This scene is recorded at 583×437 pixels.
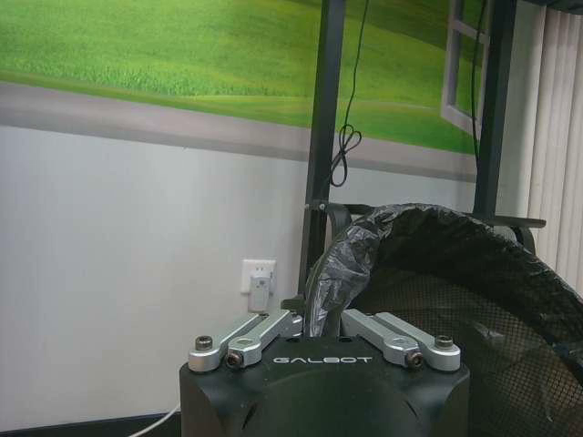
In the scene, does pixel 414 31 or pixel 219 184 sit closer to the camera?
pixel 219 184

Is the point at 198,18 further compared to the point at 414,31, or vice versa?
the point at 414,31

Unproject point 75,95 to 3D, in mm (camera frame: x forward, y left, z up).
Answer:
(744, 458, 270)

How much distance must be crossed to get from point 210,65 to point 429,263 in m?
0.743

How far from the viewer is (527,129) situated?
994 mm

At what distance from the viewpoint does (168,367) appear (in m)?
0.844

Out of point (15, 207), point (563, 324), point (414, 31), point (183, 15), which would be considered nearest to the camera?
point (563, 324)

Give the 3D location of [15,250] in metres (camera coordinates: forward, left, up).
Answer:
(0.727, 0.571, -0.055)

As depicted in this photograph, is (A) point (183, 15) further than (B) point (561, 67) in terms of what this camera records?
No

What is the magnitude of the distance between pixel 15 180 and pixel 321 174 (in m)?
0.629

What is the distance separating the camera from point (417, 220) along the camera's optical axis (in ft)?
0.836

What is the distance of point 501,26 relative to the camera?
0.961m

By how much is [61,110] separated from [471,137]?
1.093 metres

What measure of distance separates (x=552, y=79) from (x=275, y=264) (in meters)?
0.931

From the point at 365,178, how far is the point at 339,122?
0.554 feet

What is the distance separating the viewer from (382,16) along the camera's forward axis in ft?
3.183

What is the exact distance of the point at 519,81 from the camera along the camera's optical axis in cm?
102.0

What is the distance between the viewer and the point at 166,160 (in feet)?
2.665

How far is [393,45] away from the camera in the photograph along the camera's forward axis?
987mm

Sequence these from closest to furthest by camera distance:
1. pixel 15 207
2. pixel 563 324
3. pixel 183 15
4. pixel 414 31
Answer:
pixel 563 324, pixel 15 207, pixel 183 15, pixel 414 31

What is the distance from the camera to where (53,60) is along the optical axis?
72.7cm

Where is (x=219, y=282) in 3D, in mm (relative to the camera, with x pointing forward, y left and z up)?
(871, 179, -143)

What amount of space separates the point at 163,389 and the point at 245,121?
0.668 m
